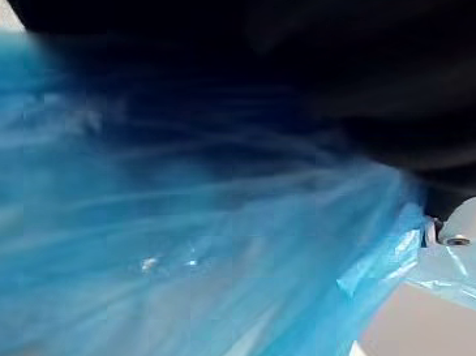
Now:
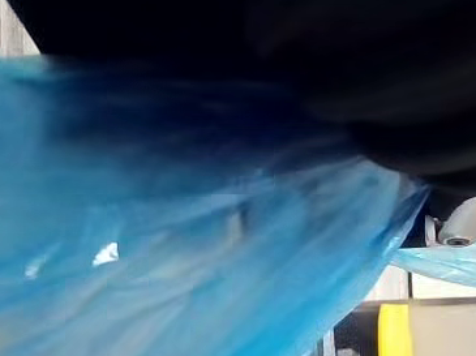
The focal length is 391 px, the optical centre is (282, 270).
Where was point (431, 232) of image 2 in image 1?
on the gripper
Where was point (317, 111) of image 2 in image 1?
on the gripper
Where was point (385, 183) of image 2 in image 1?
moved
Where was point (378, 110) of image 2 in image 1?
on the gripper
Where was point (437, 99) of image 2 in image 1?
on the gripper
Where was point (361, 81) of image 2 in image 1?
on the gripper
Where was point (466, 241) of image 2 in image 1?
on the gripper
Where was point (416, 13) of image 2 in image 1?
on the gripper
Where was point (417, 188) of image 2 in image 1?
on the gripper
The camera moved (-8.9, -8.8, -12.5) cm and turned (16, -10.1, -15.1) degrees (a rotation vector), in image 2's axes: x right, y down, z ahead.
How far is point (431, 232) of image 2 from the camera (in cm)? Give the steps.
In image 1: it moves with the camera, so can't triangulate
Depth by eye ≈ 10.0 cm
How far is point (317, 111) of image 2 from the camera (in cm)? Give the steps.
In image 1: it moves with the camera, so can't triangulate
Depth by eye ≈ 7.1 cm
